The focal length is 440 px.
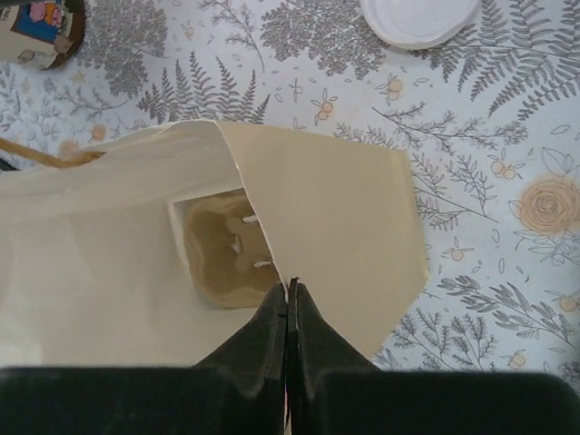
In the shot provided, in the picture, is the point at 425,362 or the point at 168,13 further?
the point at 168,13

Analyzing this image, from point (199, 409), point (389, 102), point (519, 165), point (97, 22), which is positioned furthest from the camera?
point (97, 22)

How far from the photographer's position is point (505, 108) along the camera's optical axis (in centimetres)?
33.5

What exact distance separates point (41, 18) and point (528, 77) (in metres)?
0.449

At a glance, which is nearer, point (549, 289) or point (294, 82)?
point (549, 289)

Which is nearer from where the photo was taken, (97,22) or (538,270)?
(538,270)

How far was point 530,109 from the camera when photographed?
0.328 metres

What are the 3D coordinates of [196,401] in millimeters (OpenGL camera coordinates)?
(-7, -14, -32)

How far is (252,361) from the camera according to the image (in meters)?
0.081

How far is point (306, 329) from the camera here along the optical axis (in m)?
0.098

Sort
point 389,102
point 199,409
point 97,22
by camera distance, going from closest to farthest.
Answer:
1. point 199,409
2. point 389,102
3. point 97,22

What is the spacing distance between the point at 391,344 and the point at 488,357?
8.1 cm

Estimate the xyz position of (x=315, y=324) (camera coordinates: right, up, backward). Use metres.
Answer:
(0.006, -0.025, -0.102)

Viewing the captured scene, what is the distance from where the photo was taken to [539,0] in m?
0.318

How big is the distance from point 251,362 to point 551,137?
329mm

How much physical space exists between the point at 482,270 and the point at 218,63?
12.07 inches

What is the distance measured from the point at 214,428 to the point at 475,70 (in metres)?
0.366

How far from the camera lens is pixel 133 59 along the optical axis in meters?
0.470

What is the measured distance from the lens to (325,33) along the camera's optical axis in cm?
38.4

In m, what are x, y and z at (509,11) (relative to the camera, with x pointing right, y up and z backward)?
(0.163, 0.153, -0.327)

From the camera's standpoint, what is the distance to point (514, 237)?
34.2cm

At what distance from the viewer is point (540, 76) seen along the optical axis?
323 mm
